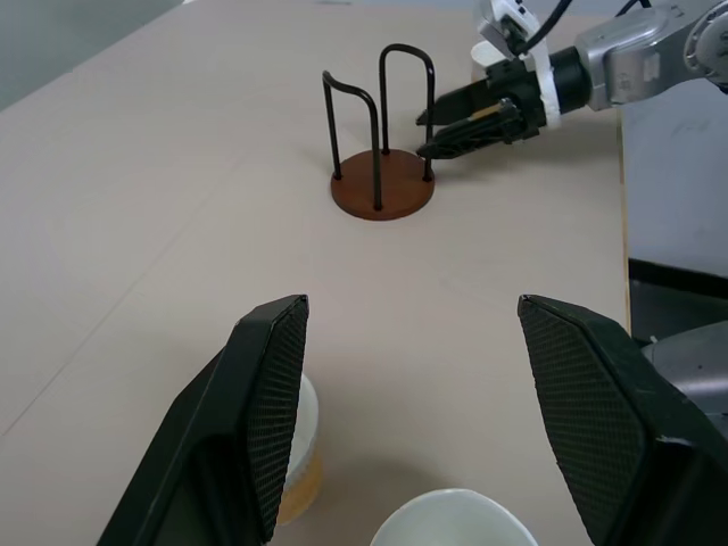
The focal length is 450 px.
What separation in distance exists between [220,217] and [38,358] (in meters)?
0.191

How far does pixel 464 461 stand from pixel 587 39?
0.339 m

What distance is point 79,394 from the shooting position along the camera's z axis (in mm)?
331

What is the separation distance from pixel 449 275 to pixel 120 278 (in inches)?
11.47

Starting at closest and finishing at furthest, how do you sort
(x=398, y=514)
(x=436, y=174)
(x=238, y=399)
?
(x=238, y=399) < (x=398, y=514) < (x=436, y=174)

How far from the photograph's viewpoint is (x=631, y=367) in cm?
6.7

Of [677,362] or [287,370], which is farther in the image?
[677,362]

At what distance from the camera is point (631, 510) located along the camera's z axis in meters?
0.063

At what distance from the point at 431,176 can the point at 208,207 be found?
22.3 centimetres

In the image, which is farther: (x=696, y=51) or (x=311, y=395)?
(x=696, y=51)

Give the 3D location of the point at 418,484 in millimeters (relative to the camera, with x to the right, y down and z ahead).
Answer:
(32, 126, 268)

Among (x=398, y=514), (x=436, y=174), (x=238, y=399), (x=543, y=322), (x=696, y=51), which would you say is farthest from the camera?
(x=436, y=174)

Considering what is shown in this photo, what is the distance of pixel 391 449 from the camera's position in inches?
11.09

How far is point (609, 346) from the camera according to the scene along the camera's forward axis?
0.233ft

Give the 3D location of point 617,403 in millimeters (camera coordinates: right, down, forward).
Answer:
(36, 18, 64)

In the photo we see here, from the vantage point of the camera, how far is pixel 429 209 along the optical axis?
0.419m

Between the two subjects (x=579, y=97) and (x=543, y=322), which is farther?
(x=579, y=97)

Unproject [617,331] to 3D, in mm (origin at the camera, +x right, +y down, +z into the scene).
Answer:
(42, 9, 74)

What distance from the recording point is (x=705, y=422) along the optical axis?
2.32 inches

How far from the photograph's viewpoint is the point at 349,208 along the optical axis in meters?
0.420

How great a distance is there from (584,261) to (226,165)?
36.8cm

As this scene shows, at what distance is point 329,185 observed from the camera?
451mm

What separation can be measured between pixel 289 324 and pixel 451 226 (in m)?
0.335
